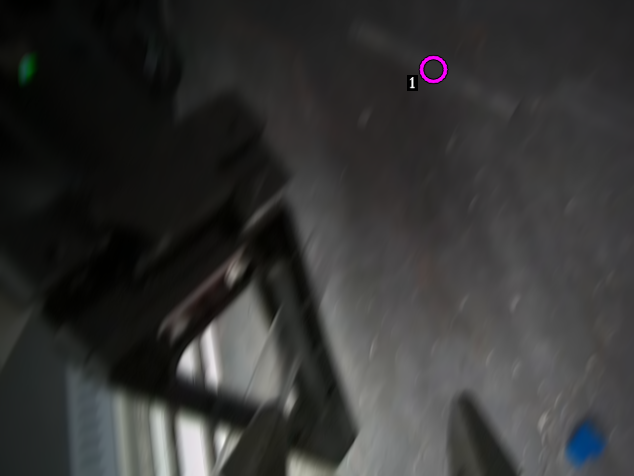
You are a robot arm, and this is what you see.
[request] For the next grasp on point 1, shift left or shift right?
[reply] The answer is right.
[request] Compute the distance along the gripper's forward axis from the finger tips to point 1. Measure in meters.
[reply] 0.283 m along the approach axis.
